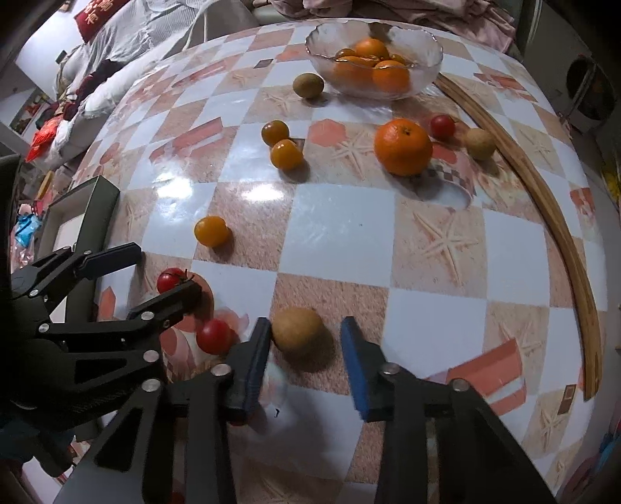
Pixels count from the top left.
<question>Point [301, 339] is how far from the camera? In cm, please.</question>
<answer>10.9 cm</answer>
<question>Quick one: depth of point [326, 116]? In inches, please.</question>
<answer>6.6 in</answer>
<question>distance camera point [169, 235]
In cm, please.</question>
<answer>16.7 cm</answer>
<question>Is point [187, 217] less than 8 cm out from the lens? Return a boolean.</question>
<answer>False</answer>
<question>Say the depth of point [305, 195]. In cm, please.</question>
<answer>15.2 cm</answer>
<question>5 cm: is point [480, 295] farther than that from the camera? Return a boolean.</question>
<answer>True</answer>
